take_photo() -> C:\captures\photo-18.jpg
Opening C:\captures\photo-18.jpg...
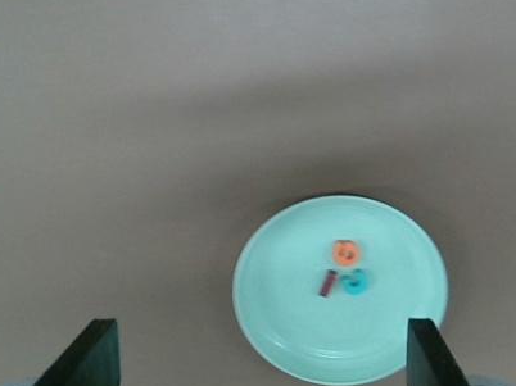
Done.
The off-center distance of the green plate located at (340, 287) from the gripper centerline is 0.054 m to the right.
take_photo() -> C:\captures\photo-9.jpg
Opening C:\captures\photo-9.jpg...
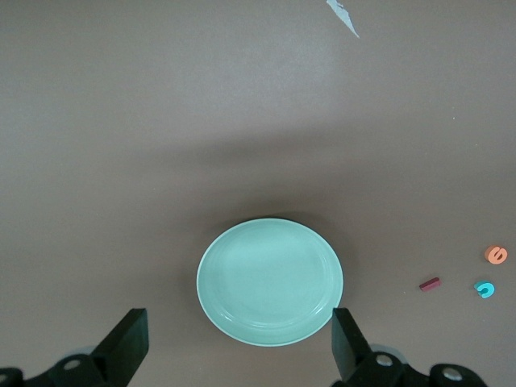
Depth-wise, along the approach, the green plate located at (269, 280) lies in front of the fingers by 0.271 m.
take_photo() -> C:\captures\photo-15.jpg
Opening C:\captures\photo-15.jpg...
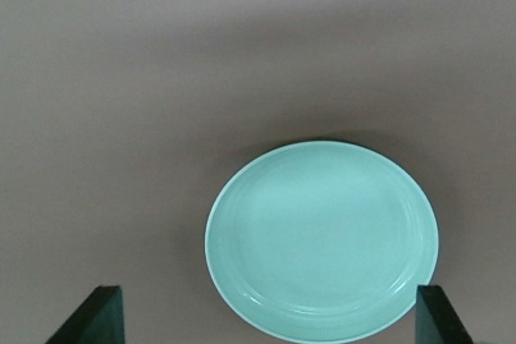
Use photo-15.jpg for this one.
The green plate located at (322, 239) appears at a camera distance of 0.440 m.
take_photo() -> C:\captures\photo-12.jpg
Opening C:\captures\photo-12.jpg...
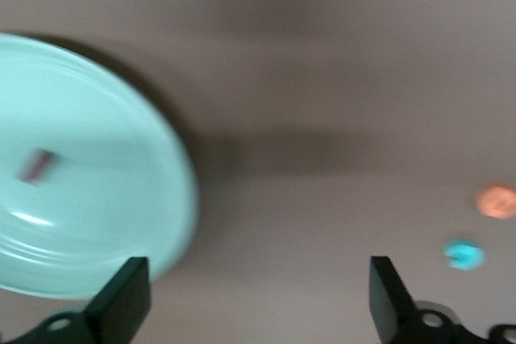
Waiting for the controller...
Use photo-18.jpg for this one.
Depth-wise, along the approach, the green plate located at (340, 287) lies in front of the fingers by 0.311 m.
